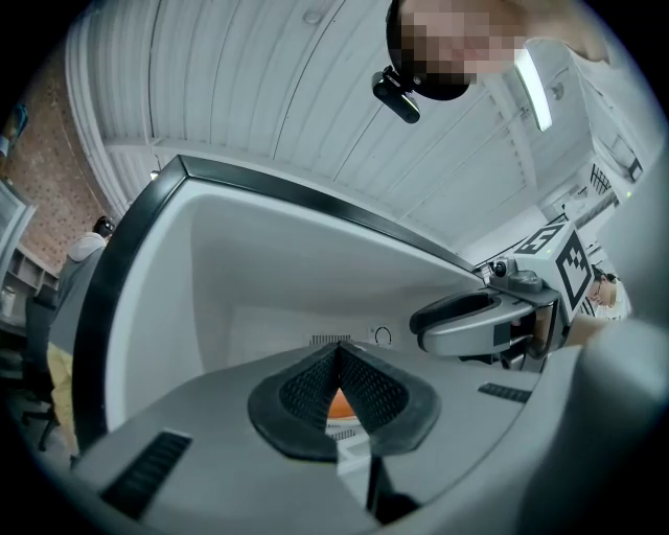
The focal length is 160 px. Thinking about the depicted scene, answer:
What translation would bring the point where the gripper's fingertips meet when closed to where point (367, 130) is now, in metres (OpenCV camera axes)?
(0.303, -1.399, 1.136)

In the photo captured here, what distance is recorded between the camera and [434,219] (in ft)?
7.879

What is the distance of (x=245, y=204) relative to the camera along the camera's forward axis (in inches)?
2.98

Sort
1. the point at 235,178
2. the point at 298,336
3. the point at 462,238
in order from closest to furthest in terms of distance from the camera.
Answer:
1. the point at 235,178
2. the point at 298,336
3. the point at 462,238

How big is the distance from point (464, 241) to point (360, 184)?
248.1 centimetres

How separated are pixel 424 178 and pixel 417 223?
0.834m

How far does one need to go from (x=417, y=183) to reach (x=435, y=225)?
1.074m

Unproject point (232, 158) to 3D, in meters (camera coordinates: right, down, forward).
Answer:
(-1.001, -1.058, 1.193)

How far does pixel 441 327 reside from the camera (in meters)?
0.104

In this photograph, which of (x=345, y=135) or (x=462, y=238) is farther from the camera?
(x=462, y=238)

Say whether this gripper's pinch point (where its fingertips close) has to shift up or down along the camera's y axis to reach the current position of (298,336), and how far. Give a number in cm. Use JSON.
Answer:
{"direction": "down", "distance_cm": 5.8}

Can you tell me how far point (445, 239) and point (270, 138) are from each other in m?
3.387

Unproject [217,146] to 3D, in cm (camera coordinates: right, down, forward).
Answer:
(-121.3, -124.2, 116.3)

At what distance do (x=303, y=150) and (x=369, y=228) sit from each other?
5.890 ft

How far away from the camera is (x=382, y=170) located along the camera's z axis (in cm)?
165.6

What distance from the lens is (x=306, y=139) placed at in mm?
1307

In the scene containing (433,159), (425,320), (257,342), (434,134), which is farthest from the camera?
(433,159)

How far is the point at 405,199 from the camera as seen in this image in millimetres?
2034

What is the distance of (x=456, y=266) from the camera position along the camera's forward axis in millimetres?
167

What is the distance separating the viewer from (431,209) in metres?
2.196

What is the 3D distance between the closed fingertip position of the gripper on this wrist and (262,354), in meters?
0.163

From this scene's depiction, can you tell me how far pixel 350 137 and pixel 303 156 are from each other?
526 mm

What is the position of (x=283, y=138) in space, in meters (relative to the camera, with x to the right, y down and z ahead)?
(-0.514, -1.277, 1.269)

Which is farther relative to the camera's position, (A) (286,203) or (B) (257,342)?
(B) (257,342)

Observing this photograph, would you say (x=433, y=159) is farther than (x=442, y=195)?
No

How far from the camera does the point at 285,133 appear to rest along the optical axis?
4.023ft

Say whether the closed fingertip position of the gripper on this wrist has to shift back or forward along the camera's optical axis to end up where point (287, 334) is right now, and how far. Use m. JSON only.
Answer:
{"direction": "forward", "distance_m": 0.119}
